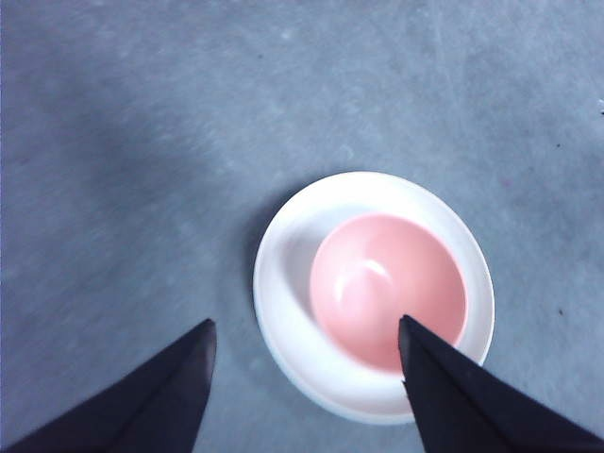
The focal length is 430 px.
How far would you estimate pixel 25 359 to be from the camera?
296mm

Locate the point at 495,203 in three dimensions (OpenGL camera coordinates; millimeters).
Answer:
(185, 24, -427)

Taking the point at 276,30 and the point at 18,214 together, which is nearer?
the point at 18,214

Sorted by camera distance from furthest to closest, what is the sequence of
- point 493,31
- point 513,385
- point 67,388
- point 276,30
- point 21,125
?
point 493,31 → point 276,30 → point 513,385 → point 21,125 → point 67,388

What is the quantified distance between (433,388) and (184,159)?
31.9 centimetres

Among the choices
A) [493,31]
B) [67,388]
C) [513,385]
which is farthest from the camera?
[493,31]

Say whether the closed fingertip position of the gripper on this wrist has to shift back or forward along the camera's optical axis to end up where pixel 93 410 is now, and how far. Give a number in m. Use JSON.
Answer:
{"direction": "back", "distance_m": 0.045}

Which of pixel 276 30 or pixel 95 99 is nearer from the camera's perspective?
pixel 95 99

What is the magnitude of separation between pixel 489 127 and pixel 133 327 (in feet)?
1.29

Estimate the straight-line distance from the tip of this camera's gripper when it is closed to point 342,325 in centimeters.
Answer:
22.4

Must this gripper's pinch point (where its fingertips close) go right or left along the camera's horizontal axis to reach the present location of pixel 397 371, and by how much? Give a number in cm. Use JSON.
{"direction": "right", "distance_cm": 5.8}

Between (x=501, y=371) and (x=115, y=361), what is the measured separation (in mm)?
313

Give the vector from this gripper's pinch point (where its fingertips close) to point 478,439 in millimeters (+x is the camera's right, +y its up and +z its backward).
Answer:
(29, -8, 47)

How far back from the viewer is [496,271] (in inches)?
15.84

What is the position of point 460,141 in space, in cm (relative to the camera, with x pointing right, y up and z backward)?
(15.5, 8.9, -44.3)

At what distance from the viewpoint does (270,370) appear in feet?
1.08

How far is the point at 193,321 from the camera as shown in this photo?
32.9 cm

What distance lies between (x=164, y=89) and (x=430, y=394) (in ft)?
1.20

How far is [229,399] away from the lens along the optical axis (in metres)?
0.32

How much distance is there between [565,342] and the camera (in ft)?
1.29

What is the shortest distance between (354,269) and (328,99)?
17.3cm

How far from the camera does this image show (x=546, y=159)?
461mm

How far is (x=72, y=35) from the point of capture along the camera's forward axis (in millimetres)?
381

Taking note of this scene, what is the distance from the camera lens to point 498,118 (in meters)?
0.46

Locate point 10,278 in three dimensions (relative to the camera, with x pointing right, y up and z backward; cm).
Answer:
(-21.5, -3.7, -31.0)

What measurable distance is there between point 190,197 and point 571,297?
0.37m

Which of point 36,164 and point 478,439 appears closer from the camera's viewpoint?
point 478,439
